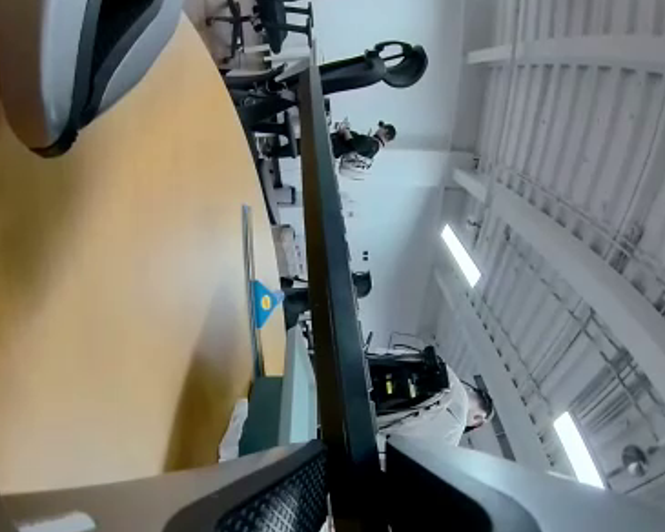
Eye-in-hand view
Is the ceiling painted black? No, it's white.
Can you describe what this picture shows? It's a sideways view from a gripper of a light wooden tabletop in a large white room, with a blue triangular object near the table's edge, people in the background and bright lights on the ceiling.
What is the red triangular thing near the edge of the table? The triangular thing there is blue, not red, and I'm not sure what it is.
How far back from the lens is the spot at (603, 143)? 1.58 meters.
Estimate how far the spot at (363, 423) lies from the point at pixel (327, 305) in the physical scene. 0.05 meters.
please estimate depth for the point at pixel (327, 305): 0.12 meters.
